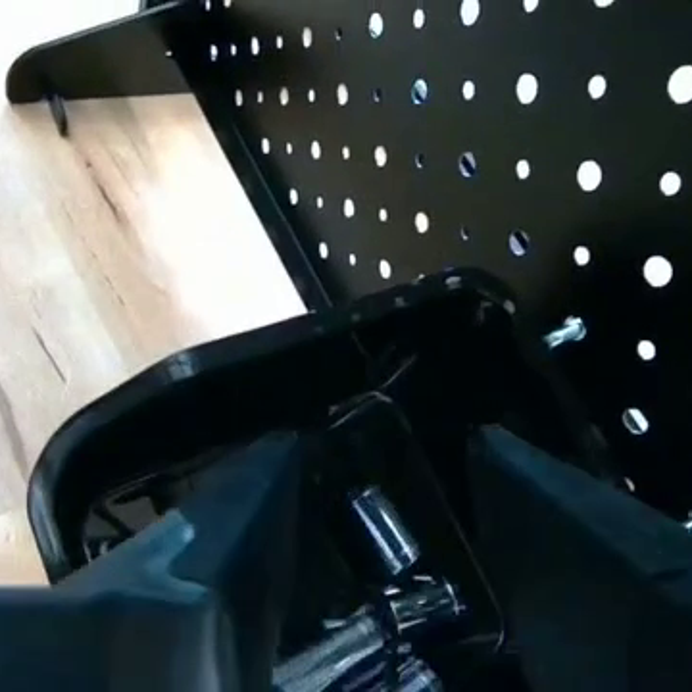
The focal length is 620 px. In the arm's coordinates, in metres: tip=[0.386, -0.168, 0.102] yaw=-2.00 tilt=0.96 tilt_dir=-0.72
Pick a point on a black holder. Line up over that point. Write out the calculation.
Black holder: at (493, 135)
Spot straight below the gripper: (230, 573)
Offset right in the picture ≈ 0.028 m
Offset up in the picture ≈ 0.084 m
Picture right, in the arm's axes = (cos(yaw), sin(yaw)) = (cos(-2.00), sin(-2.00)) = (-0.416, -0.909)
Picture up, in the arm's axes = (-sin(yaw), cos(yaw)) = (0.909, -0.416)
Move = offset right * picture right + offset up * picture up = 0.028 * (-0.416, -0.909) + 0.084 * (0.909, -0.416) = (0.065, -0.060) m
New position = tip + move = (0.386, -0.168) + (0.065, -0.060) = (0.451, -0.228) m
Length of the move = sqrt(0.065^2 + (-0.060)^2) = 0.088 m
Lined up already (within 0.02 m)? 0.088 >= 0.02, so no
